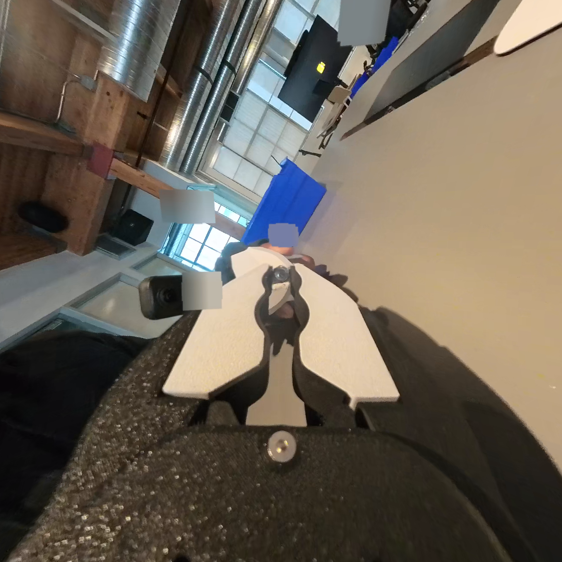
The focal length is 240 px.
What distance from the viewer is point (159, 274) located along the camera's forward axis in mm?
3800

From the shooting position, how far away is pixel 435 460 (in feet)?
0.163

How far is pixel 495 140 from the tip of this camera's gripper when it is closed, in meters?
0.162

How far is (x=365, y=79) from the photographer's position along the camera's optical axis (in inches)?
122.95

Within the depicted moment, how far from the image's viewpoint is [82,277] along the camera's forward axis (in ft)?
8.856

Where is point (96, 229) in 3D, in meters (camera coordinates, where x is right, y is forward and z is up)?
(-2.404, 3.071, 0.677)

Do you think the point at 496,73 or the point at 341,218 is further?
the point at 341,218

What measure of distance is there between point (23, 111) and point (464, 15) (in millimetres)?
3398

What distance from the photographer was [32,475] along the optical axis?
241 millimetres

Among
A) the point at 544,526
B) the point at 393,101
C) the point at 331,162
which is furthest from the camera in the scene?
the point at 331,162

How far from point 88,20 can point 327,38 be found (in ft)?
14.771

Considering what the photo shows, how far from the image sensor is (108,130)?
2.565 metres

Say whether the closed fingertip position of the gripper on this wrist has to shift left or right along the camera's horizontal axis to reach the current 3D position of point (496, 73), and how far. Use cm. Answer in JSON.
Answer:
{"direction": "right", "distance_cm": 16.7}

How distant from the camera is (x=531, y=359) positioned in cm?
9.0

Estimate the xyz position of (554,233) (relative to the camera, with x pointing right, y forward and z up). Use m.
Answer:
(0.118, 0.102, 0.021)

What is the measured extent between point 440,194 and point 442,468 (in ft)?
0.610

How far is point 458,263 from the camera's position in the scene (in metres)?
0.137

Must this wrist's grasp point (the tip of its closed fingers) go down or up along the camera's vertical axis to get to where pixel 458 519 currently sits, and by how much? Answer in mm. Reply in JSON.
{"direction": "down", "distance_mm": 51}

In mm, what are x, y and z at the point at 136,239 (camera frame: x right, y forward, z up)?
(-2457, 4002, 698)

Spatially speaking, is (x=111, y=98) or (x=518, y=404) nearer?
(x=518, y=404)

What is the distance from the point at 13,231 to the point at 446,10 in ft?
12.735

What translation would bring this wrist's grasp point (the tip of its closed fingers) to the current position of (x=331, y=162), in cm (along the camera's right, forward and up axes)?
(12.2, 41.9, 27.3)

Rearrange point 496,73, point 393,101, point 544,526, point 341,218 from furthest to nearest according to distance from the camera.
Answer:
point 393,101 → point 341,218 → point 496,73 → point 544,526

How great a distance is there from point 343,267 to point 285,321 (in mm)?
127

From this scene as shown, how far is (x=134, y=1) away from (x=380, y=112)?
2592 millimetres

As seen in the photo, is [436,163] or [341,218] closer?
[436,163]

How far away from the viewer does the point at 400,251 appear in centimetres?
18.8
